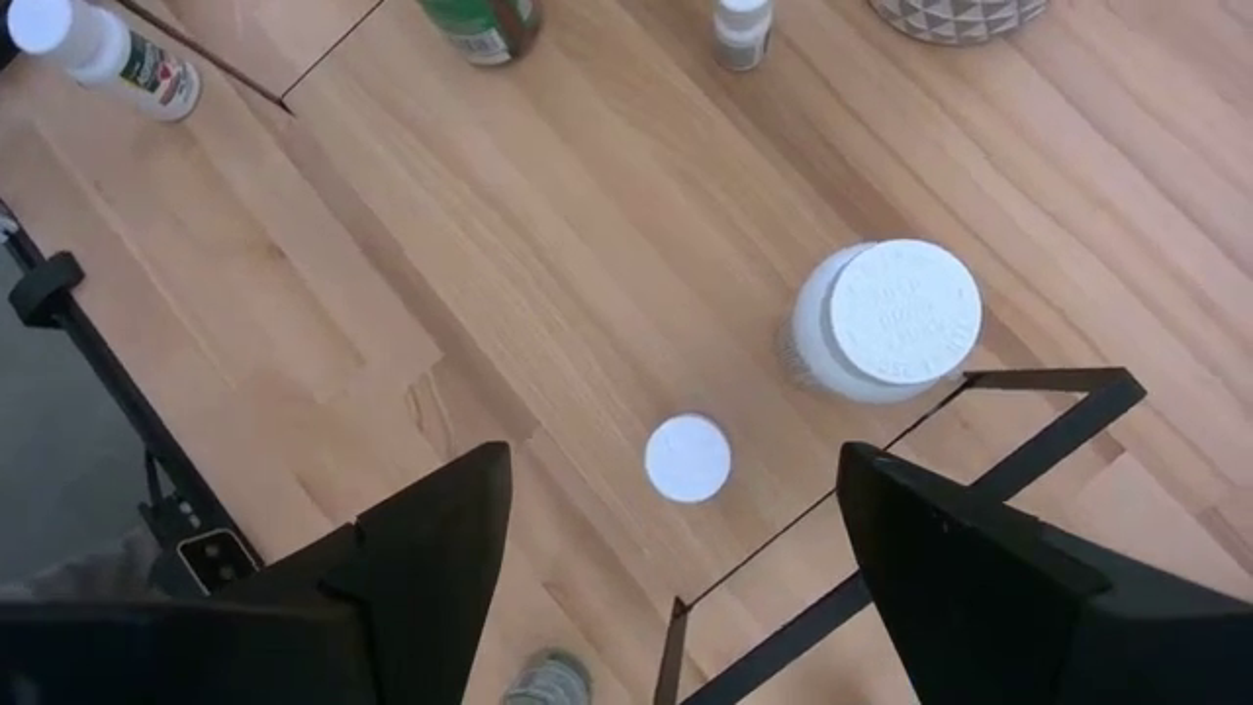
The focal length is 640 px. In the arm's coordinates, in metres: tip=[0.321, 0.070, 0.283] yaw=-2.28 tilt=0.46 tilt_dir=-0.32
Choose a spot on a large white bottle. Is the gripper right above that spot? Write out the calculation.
Large white bottle: pixel (885, 320)
Where the gripper would land: (721, 424)
Error right in the image ~ 0.059 m
Error up in the image ~ 0.039 m
Image right, in the arm's axes = (cos(yaw), sin(yaw)) = (cos(-2.28), sin(-2.28)) = (-0.651, -0.759)
Image up, in the arm's axes = (-sin(yaw), cos(yaw)) = (0.759, -0.651)
Move = error right * image right + error up * image up = 0.059 * (-0.651, -0.759) + 0.039 * (0.759, -0.651) = (-0.009, -0.070) m
New position = tip + move = (0.321, 0.070) + (-0.009, -0.070) = (0.312, 0.000) m
Length of the move = sqrt((-0.009)**2 + (-0.070)**2) = 0.071 m
Lined up (within 0.02 m)? 0.071 >= 0.02, so no
